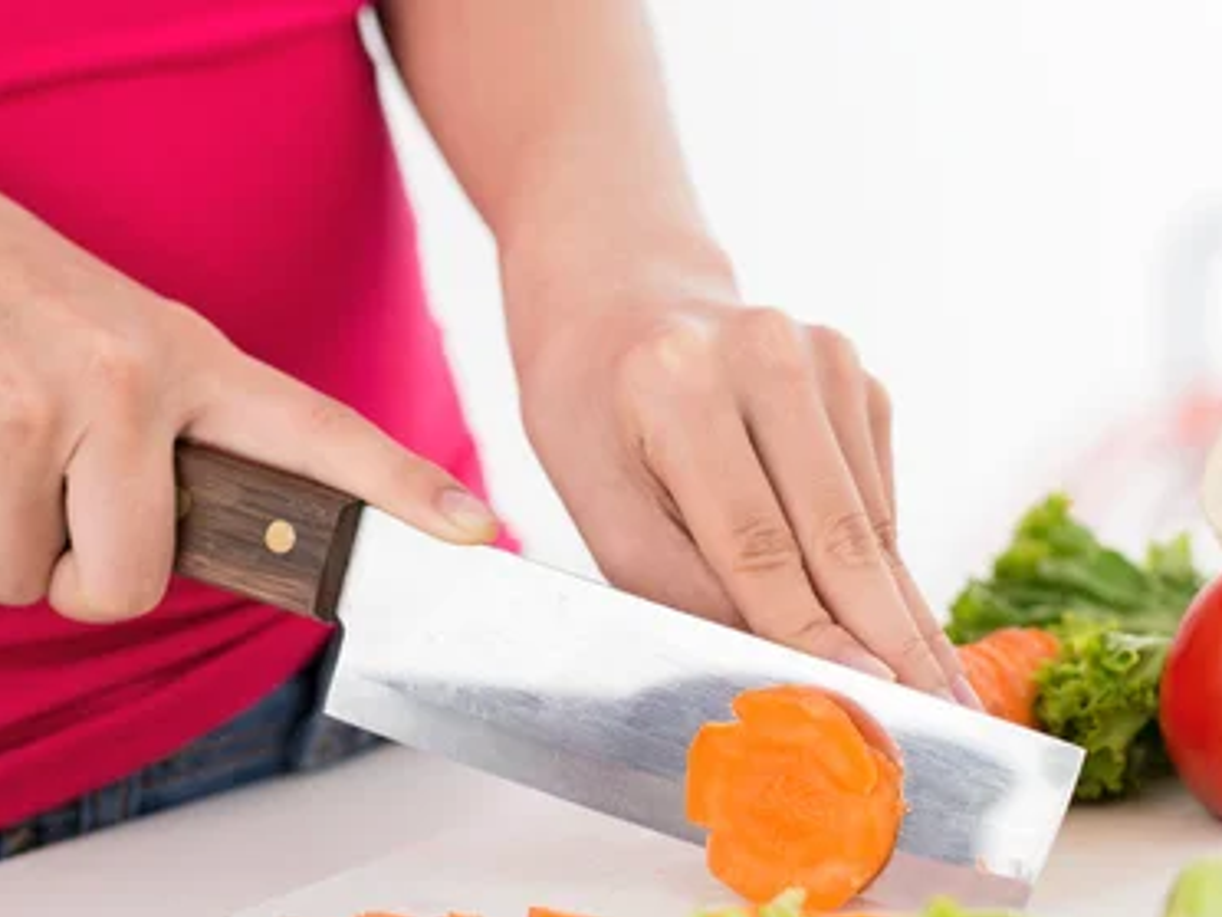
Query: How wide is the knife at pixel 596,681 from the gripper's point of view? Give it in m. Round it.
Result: 0.05 meters
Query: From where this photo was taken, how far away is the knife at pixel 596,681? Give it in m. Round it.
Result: 0.87 meters
